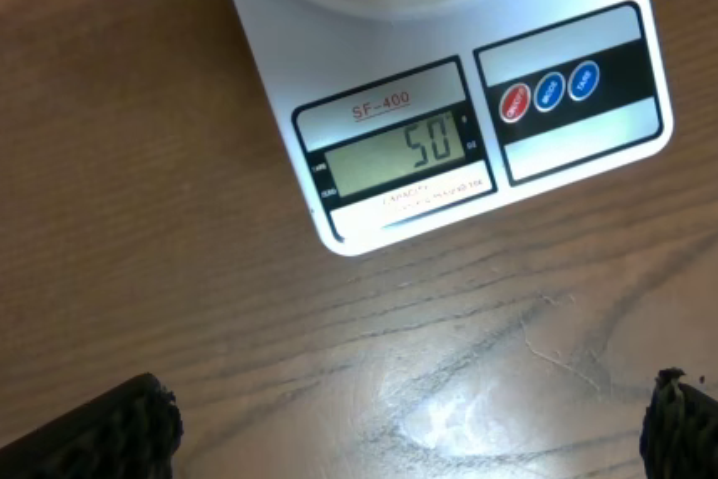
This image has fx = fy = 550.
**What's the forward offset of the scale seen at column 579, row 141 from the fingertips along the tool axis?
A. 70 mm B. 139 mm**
B

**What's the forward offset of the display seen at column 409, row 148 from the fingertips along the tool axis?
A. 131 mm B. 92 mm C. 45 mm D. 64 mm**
A

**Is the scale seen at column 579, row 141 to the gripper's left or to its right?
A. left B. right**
B

